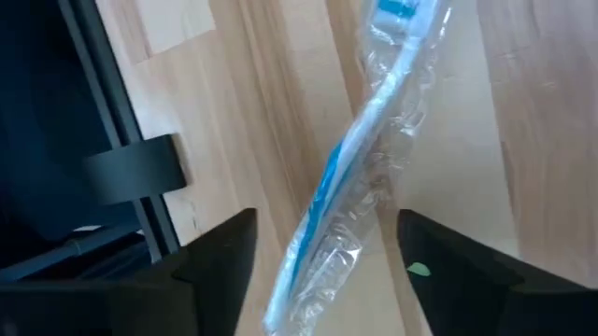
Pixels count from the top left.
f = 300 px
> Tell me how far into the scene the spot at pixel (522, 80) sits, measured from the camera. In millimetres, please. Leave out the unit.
91
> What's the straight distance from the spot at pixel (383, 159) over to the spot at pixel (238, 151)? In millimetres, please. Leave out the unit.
59
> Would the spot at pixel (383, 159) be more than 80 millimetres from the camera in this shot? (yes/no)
Yes
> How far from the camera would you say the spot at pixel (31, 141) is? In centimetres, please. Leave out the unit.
40.4
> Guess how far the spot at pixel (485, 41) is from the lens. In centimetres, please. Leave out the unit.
9.2
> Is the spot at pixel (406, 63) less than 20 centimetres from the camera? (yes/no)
Yes
